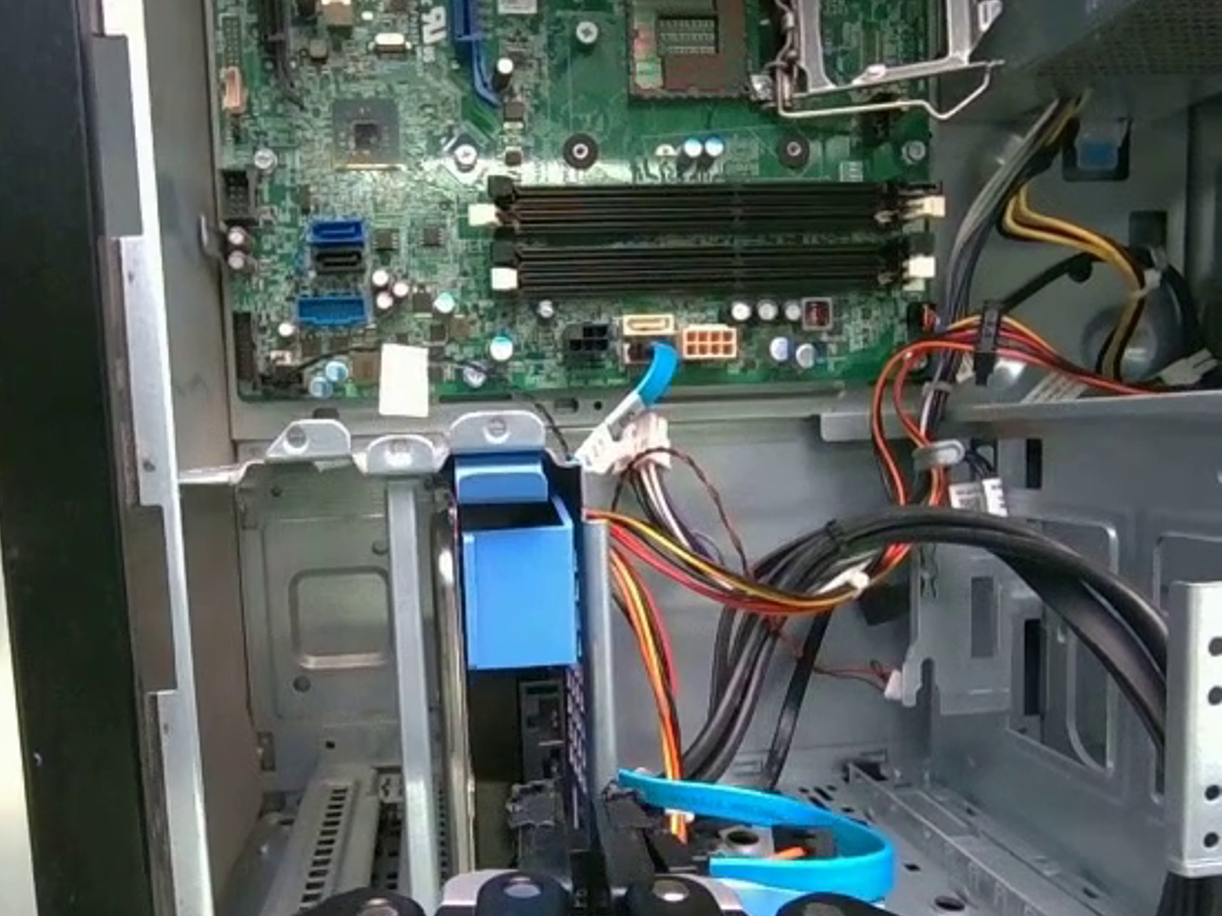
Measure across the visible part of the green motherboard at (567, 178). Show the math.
Actual span ≈ 24.5 cm
Endpoints: (219, 185), (927, 172)
Span in the image = √((927 - 219)² + (185 - 172)²) = 708 px
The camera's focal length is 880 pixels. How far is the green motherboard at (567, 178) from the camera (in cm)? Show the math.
Depth = focal length × actual span / span in the image = 880 × 24.5 / 708 = 30.5 cm
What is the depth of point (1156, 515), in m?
0.22
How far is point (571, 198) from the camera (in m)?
0.30
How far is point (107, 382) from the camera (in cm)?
14.0
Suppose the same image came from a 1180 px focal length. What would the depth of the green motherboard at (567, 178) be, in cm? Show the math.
Depth = focal length × actual span / span in the image = 1180 × 24.5 / 708 = 40.8 cm
